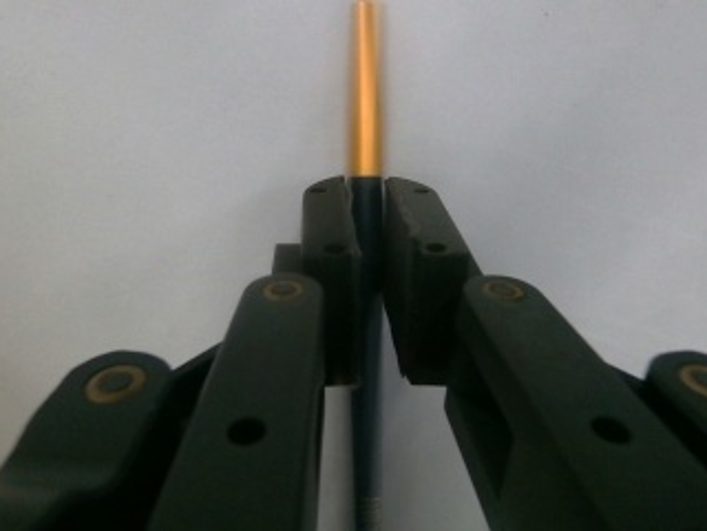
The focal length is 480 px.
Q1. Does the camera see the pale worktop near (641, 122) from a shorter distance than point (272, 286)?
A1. No.

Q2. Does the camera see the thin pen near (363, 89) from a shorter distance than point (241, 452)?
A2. No.

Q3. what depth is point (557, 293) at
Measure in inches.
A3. ~4.5 in.

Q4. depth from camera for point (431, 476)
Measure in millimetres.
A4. ~115 mm.

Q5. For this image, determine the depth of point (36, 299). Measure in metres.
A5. ~0.104 m.

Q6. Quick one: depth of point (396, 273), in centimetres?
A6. ~9.2 cm.

